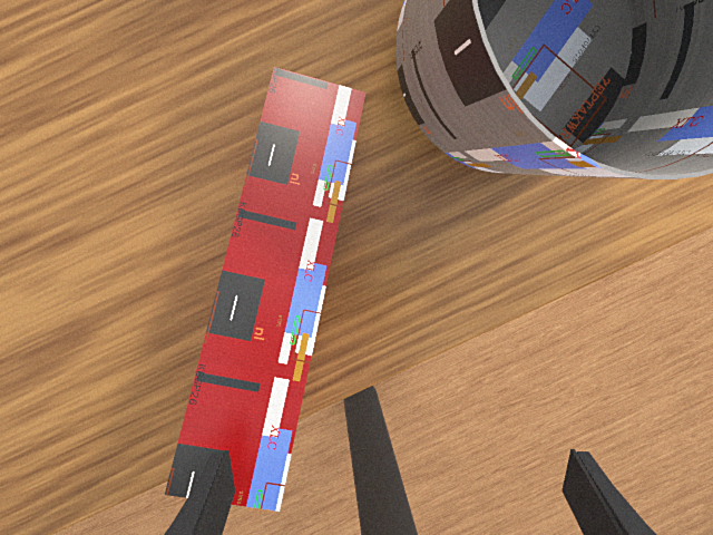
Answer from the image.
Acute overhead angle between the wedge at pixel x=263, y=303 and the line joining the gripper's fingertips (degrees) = 75°
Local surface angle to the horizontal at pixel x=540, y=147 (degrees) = 89°
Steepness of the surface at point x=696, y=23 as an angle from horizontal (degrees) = 89°
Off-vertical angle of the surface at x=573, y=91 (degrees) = 90°
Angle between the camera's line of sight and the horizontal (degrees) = 77°
